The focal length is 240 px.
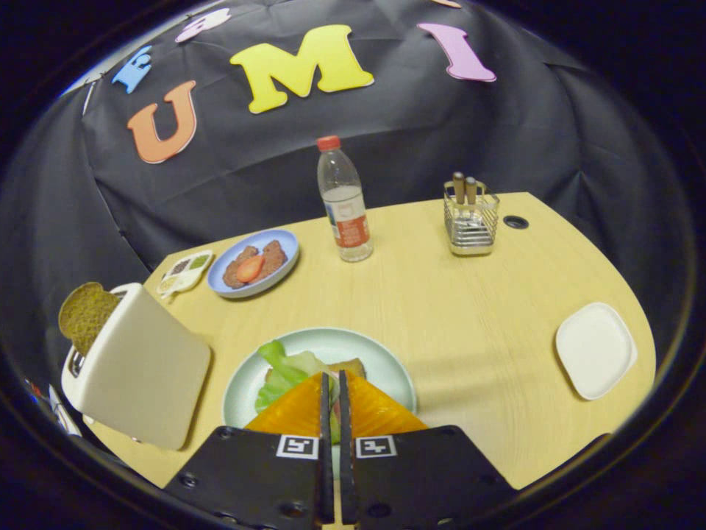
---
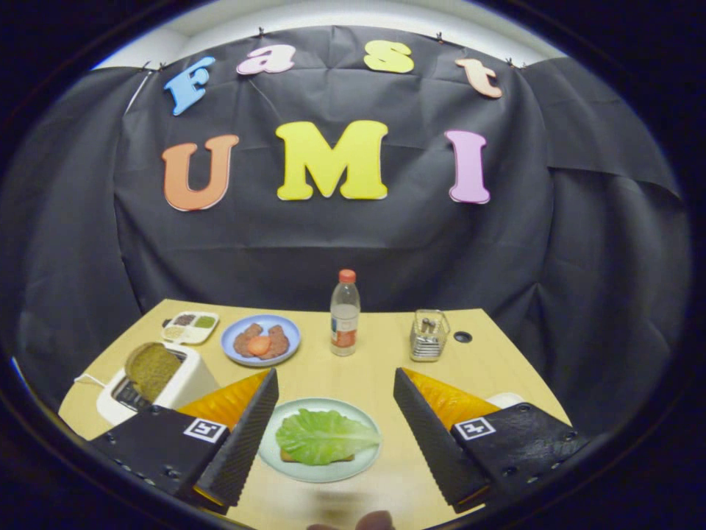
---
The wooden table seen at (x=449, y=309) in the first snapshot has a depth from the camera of 29.4 centimeters.
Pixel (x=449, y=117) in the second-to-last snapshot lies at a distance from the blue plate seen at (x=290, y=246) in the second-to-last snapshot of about 61.0 centimeters.
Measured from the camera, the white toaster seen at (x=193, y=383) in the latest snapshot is 23.4 centimeters away.
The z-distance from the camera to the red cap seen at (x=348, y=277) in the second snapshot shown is 47.6 centimeters.
